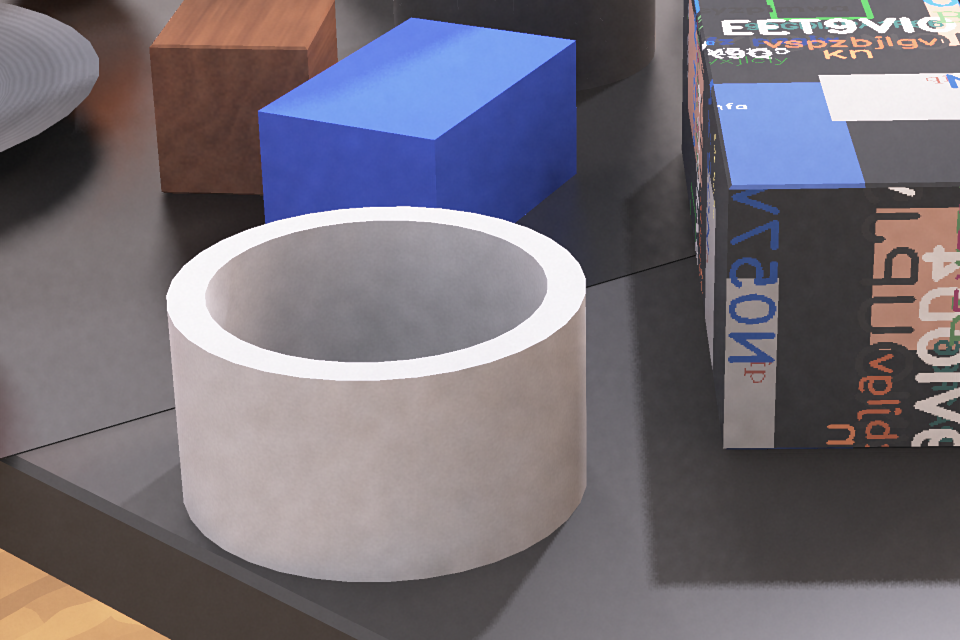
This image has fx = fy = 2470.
please estimate depth for the block at (426, 125) Around 25.8 inches.
please estimate depth for the cube at (229, 85) Around 27.9 inches.
please estimate depth for the spot at pixel (438, 632) Around 20.0 inches.
please estimate depth for the spot at pixel (236, 62) Around 27.8 inches.
please estimate depth for the spot at pixel (274, 610) Around 20.7 inches.
